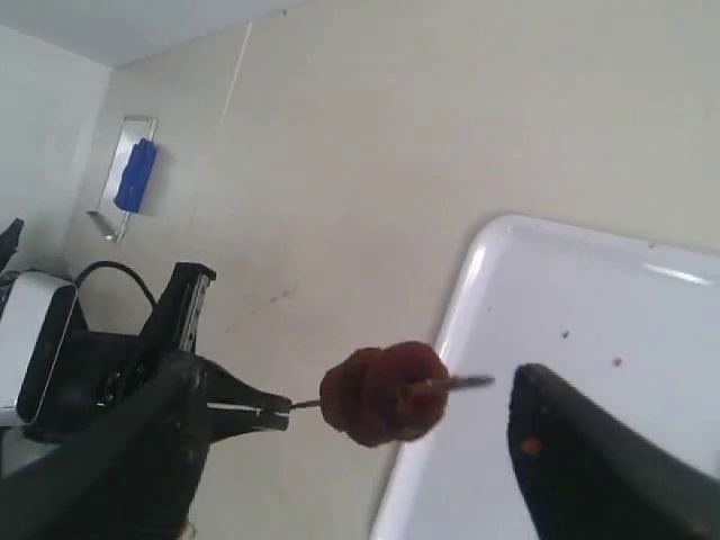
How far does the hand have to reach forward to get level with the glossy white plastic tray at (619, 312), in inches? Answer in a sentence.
Along the gripper's pointing direction, the glossy white plastic tray at (619, 312) lies ahead of the fingertips by 6.3in.

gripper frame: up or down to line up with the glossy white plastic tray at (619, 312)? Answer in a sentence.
In the tool frame, the vertical direction toward the glossy white plastic tray at (619, 312) is down.

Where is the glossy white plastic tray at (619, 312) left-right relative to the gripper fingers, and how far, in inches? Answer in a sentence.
Seen from the wrist camera, the glossy white plastic tray at (619, 312) is offset from the fingertips by 5.5in right.

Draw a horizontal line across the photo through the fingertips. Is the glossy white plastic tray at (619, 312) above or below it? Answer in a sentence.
The glossy white plastic tray at (619, 312) appears above the fingertips in the photo.

